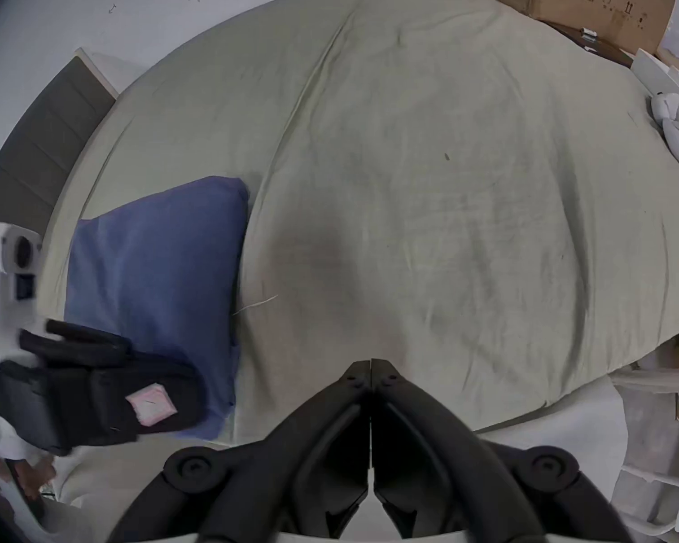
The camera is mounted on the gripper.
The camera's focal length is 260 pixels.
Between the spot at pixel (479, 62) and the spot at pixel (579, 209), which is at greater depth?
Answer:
The spot at pixel (479, 62).
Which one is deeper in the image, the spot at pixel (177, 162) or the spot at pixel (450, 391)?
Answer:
The spot at pixel (177, 162).
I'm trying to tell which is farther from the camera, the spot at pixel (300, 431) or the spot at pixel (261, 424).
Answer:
The spot at pixel (261, 424).
